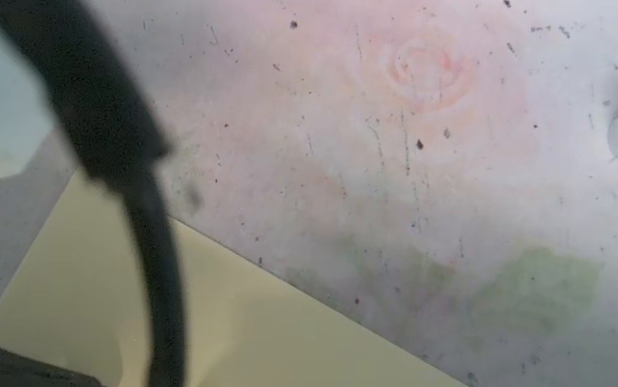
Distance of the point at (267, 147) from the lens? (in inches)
It's roughly 6.7 inches from the lens.
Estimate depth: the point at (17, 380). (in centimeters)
Somewhere near 9.1 centimeters.
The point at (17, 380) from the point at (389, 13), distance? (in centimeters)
Just about 19.0 centimeters.
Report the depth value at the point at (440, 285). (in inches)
Depth: 7.0 inches.
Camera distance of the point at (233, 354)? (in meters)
0.148 meters, roughly.
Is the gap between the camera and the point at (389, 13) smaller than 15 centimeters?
Nope.
